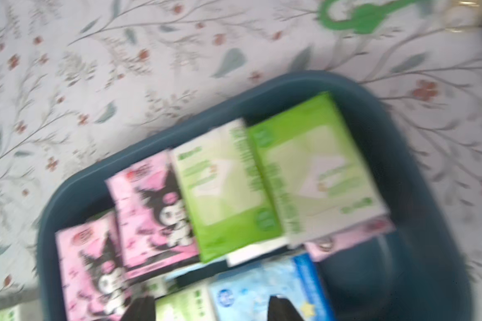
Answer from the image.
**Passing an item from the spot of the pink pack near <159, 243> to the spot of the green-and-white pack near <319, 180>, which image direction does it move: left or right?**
Right.

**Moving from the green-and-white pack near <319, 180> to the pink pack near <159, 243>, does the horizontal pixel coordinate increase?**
No.

